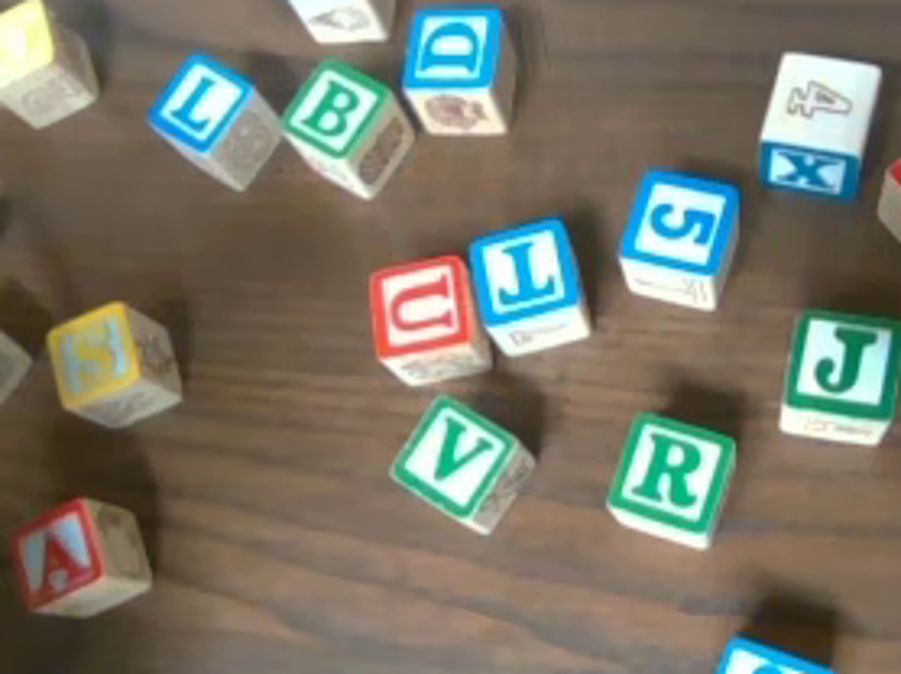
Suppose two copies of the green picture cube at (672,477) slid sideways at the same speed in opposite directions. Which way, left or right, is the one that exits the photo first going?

right

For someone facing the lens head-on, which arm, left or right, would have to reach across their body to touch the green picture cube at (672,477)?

right

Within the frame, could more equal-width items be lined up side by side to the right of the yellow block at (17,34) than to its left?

yes

